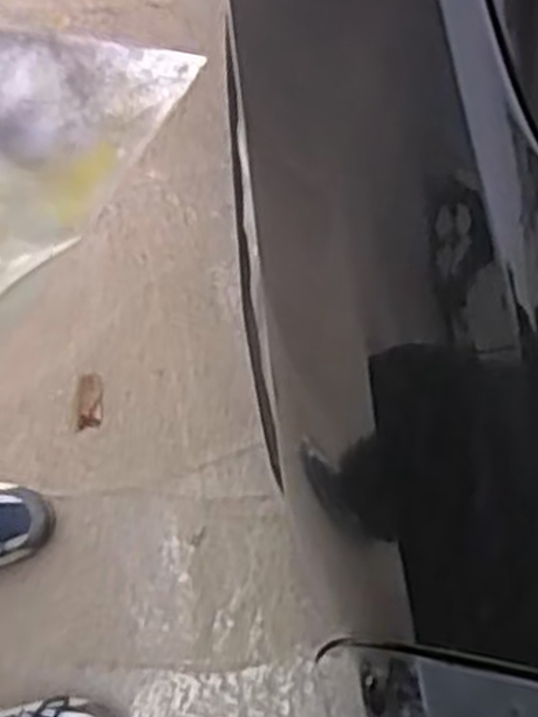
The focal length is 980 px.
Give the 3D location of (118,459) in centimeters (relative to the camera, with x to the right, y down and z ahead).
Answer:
(-20.2, 13.5, 130.2)

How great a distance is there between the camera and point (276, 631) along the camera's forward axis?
4.117 feet

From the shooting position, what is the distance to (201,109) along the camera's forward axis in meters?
1.40

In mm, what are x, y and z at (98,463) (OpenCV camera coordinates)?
(-229, 141, 1298)

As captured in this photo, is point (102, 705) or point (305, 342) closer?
point (305, 342)

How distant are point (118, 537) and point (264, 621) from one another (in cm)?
21.8

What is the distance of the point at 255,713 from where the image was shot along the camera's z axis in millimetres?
1224

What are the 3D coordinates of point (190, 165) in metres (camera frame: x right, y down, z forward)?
(-0.114, -0.278, 1.411)

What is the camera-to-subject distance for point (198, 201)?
140.8cm

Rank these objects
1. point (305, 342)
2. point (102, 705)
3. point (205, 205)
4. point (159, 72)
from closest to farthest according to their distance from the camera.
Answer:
point (159, 72) → point (305, 342) → point (102, 705) → point (205, 205)

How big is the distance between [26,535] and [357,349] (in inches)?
22.16

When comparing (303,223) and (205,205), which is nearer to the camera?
(303,223)

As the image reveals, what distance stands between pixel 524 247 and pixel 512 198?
0.03 meters

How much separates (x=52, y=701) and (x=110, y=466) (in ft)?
1.00

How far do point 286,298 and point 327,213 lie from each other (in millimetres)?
89

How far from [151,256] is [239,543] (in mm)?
418

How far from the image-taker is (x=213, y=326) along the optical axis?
4.471 feet

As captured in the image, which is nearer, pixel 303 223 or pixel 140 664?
pixel 303 223

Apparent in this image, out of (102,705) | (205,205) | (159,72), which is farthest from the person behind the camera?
(205,205)

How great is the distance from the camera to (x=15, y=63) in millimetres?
375

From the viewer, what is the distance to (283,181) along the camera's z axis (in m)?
0.94

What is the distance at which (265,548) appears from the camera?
1279mm

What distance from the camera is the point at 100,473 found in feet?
4.25
